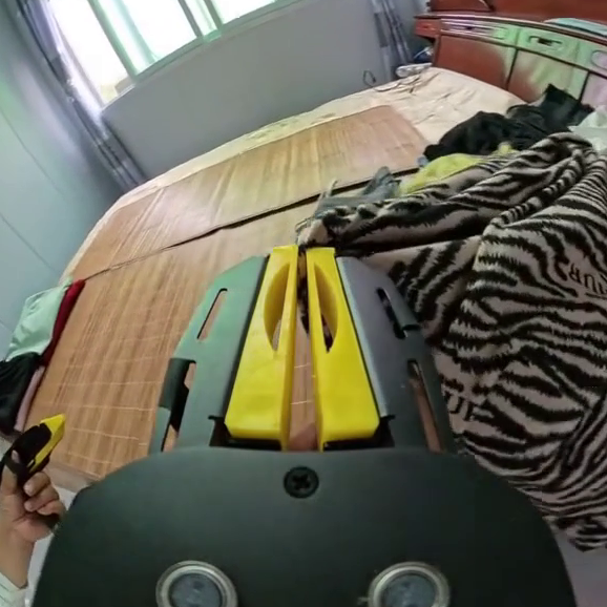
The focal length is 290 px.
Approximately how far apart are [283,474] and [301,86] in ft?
8.00

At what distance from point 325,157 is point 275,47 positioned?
1490 millimetres

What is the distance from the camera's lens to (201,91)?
1827mm

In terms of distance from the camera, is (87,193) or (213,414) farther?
(87,193)

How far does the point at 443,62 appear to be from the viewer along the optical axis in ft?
3.63

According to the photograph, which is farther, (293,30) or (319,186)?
(293,30)

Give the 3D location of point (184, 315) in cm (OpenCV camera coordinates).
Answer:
(-29.3, 3.4, 69.8)

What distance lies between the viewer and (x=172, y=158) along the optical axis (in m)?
2.21

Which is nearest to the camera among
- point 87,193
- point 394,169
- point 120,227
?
point 394,169

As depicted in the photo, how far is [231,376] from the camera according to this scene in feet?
0.24

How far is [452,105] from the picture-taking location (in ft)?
2.97

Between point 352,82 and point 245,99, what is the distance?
84.6cm

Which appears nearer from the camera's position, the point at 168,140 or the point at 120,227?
the point at 120,227

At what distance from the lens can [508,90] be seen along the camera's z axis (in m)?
0.75

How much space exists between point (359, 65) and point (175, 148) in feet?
5.42

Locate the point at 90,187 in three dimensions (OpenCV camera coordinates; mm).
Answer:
(-1842, -930, 2027)

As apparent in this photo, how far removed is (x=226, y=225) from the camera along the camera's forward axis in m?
0.90

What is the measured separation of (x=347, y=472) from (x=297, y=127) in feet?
5.01

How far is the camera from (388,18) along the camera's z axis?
1.42 meters

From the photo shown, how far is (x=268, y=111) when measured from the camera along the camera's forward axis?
198.0 cm

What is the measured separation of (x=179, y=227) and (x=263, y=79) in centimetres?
158.5

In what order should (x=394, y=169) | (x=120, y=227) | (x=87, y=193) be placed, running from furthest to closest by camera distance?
(x=87, y=193), (x=120, y=227), (x=394, y=169)

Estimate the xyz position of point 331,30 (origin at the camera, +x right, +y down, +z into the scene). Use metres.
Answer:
(0.192, -1.936, 1.538)
